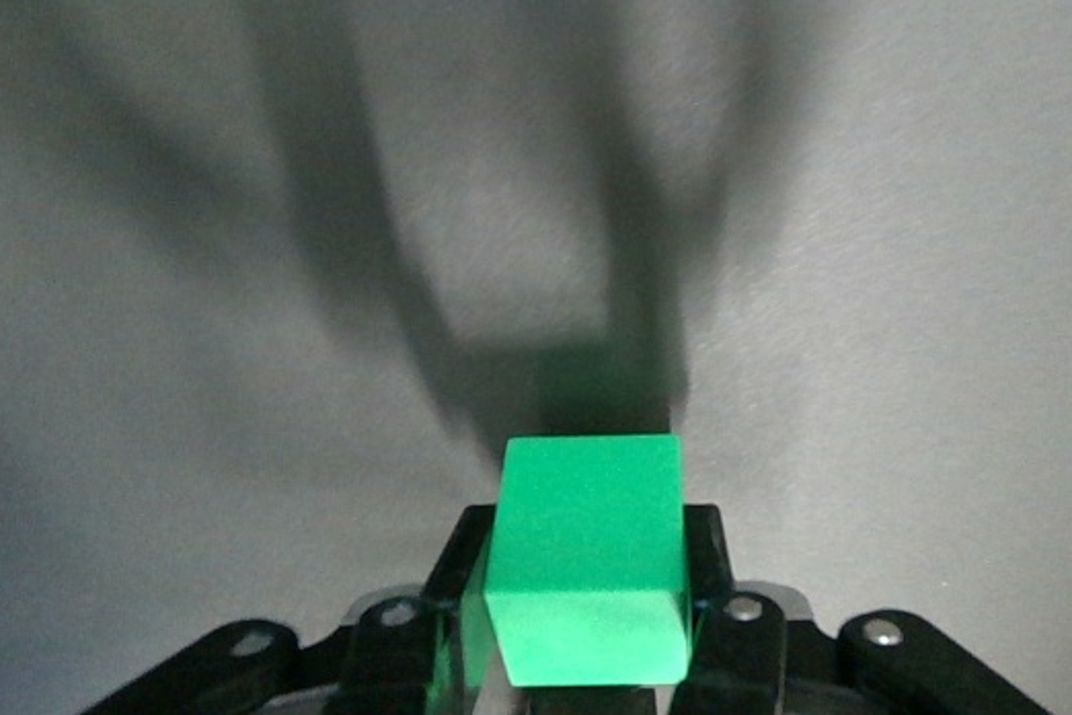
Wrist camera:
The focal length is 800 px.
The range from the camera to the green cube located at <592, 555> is 5.5 in.
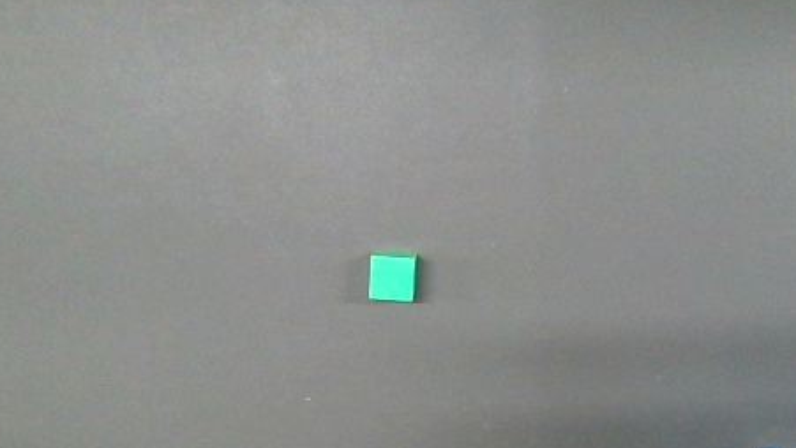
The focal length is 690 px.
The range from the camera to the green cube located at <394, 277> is 21.6 in.
